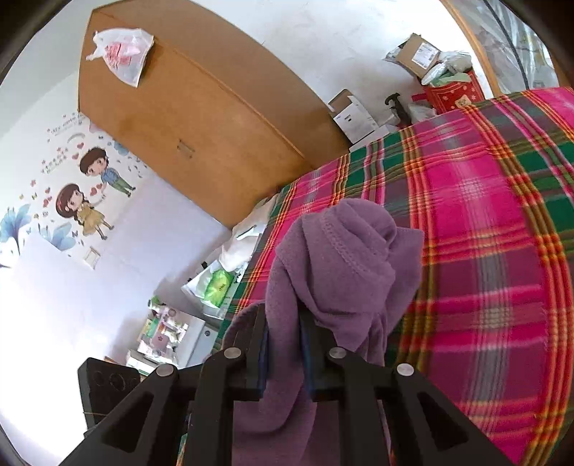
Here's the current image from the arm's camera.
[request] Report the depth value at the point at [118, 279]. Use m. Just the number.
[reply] 0.957
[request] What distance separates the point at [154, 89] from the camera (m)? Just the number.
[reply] 0.697
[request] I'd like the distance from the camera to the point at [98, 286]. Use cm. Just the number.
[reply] 86.1
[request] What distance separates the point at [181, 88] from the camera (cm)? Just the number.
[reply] 68.0
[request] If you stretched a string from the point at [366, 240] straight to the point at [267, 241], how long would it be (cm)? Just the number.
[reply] 33.6
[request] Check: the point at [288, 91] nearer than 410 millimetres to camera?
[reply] no
